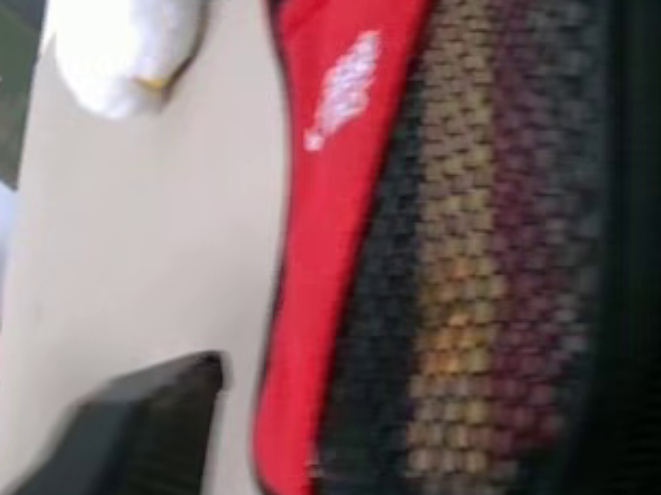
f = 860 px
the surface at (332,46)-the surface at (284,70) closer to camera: The surface at (332,46)
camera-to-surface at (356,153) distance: 15.7 centimetres
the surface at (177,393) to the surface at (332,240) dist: 7.5 centimetres
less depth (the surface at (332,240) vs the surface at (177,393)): The surface at (177,393)
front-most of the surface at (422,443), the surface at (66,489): The surface at (66,489)
